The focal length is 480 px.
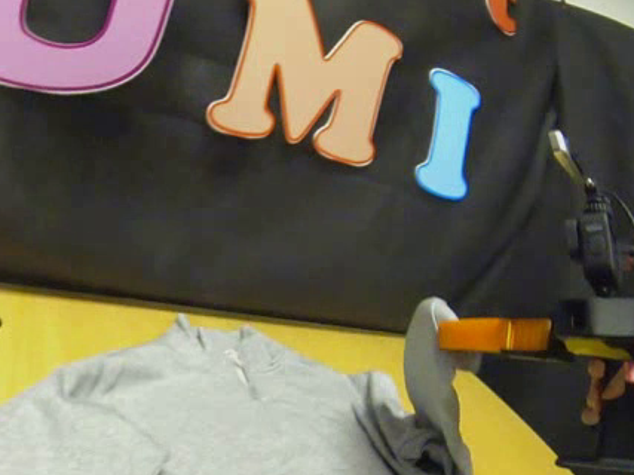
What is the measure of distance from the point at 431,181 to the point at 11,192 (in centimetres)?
74.4

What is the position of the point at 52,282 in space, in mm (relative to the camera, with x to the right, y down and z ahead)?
(-397, 73, 633)

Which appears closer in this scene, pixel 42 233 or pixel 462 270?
pixel 42 233

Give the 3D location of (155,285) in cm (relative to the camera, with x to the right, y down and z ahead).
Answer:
(-25.7, 8.7, 71.7)

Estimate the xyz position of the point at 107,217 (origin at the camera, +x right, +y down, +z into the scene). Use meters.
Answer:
(-0.294, -0.037, 0.630)

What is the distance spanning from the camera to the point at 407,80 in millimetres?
822

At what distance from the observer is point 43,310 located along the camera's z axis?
0.585m

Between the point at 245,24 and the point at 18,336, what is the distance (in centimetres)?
58.5

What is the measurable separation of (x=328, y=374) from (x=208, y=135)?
436 millimetres

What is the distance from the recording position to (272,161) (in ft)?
2.381

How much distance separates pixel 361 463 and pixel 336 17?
27.81 inches

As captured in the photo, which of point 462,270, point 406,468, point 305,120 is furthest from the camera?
point 462,270

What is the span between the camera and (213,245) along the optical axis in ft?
2.415

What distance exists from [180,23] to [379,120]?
37.3cm

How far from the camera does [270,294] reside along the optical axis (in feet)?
2.749

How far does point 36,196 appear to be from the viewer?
0.562 m

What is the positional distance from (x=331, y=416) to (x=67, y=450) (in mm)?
377

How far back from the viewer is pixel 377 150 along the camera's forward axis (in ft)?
2.717

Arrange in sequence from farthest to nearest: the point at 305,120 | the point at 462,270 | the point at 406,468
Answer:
1. the point at 462,270
2. the point at 305,120
3. the point at 406,468

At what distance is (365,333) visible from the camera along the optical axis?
1033 mm

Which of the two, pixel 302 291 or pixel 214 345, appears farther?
pixel 302 291

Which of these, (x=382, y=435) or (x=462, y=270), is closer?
(x=382, y=435)

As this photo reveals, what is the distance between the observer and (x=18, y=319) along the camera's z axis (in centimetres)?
53.3
